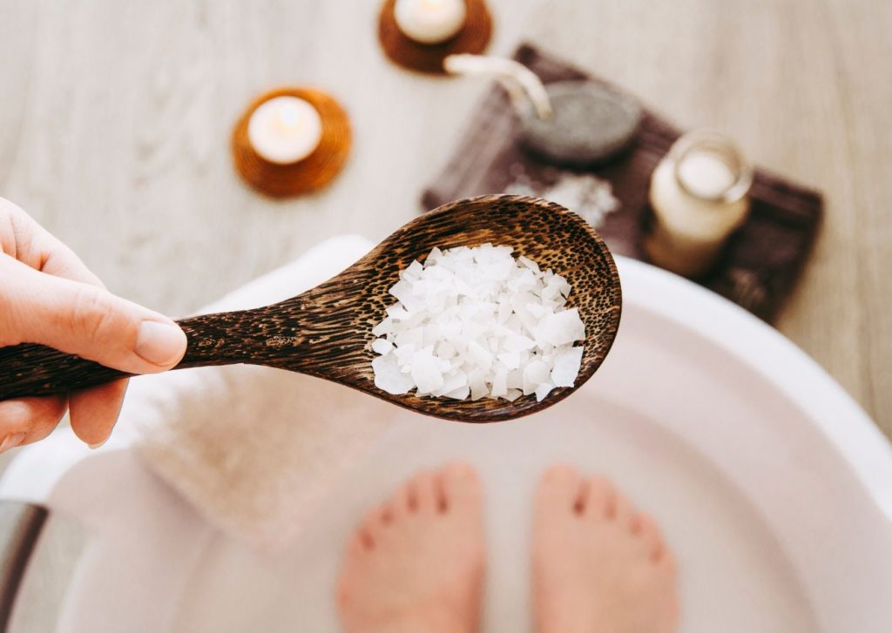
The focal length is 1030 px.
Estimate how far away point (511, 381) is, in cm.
53.9
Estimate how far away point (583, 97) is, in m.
0.756
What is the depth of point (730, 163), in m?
0.688
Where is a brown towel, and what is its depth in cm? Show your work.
Location: (628, 178)
Edges: (468, 131), (805, 256)
Span in pixels = √((805 − 468)² + (256 − 131)²) = 359 px
Real span ≈ 26.3 cm
Depth = focal length × real span / span in pixels = 1030 × 26.3 / 359 = 75.5 cm
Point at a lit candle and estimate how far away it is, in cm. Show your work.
Location: (285, 129)
Edges: (248, 134), (321, 125)
Span in pixels = √((321 − 248)² + (134 − 125)²) = 74 px
Real span ≈ 5.5 cm
Depth = focal length × real span / span in pixels = 1030 × 5.5 / 74 = 76.6 cm
